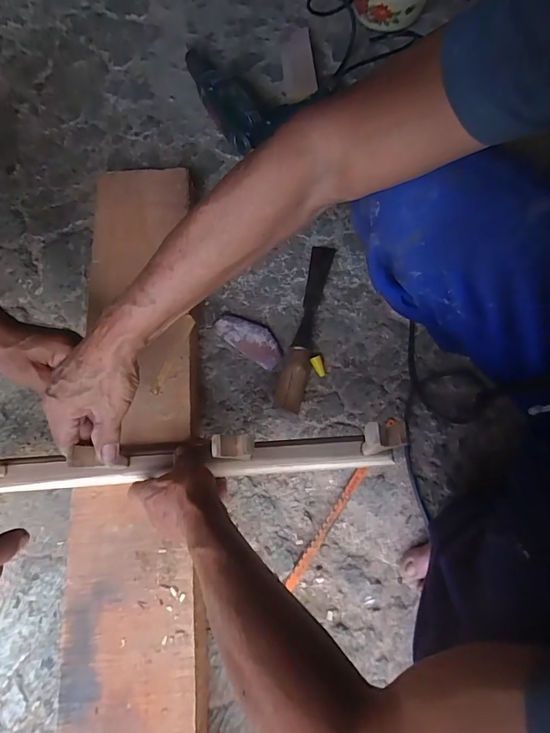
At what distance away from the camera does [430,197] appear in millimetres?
285

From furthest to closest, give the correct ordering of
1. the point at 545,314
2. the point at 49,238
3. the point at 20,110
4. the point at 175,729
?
the point at 20,110, the point at 49,238, the point at 175,729, the point at 545,314

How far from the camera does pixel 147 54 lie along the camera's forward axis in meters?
0.83

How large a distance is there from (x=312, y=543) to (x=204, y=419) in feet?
0.74

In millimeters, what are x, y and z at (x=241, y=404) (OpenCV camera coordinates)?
(-49, 55, 622)

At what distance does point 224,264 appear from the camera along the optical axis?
0.34 m

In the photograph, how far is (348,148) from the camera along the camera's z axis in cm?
27.7

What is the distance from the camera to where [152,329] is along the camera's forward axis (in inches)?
14.34

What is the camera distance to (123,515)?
20.48 inches

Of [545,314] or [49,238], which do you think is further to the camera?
[49,238]

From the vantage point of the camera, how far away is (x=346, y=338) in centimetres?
64.6

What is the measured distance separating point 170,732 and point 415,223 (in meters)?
0.56

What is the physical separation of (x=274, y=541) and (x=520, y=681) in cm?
43.4

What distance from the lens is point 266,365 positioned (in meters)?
0.63

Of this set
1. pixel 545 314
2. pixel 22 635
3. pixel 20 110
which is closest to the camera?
pixel 545 314

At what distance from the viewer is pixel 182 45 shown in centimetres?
83.7

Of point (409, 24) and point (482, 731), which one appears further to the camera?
point (409, 24)

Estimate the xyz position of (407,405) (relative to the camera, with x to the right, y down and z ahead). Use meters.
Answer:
(0.194, 0.056, 0.612)

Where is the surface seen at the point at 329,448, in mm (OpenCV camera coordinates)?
(67, 100, 519)

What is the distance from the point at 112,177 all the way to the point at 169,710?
0.71 meters

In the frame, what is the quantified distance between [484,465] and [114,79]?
3.167 ft

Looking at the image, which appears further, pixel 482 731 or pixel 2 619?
pixel 2 619
